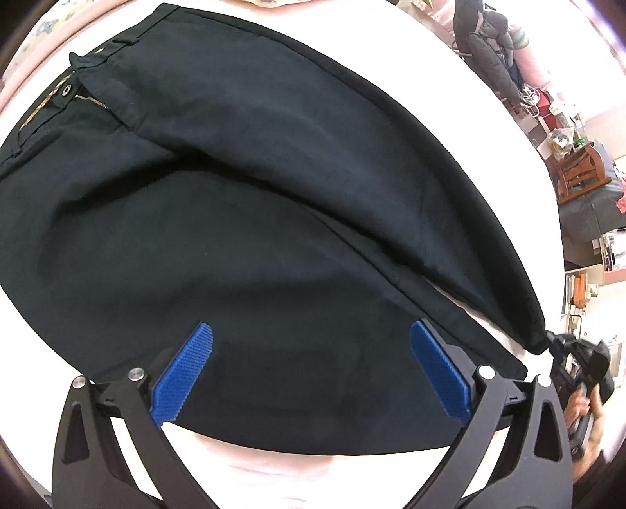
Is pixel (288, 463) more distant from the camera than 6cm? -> Yes
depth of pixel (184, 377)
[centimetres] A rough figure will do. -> Roughly 8cm
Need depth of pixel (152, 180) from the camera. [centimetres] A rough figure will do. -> Roughly 15cm
